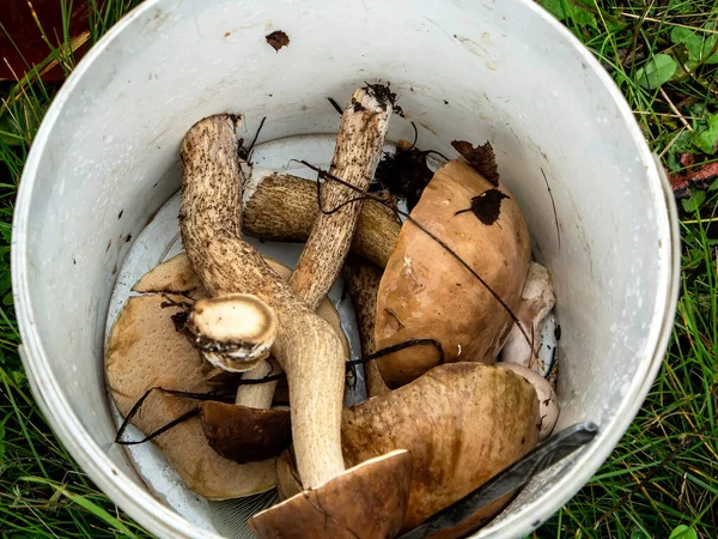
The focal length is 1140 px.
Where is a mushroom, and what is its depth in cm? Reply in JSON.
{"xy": [294, 313], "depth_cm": 41.3}
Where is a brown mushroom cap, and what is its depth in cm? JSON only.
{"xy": [180, 370], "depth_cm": 43.9}
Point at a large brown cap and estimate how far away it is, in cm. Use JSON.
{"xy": [446, 431], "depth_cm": 39.3}
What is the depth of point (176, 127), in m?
0.46
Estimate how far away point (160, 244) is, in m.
0.51
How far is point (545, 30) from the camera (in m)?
0.41
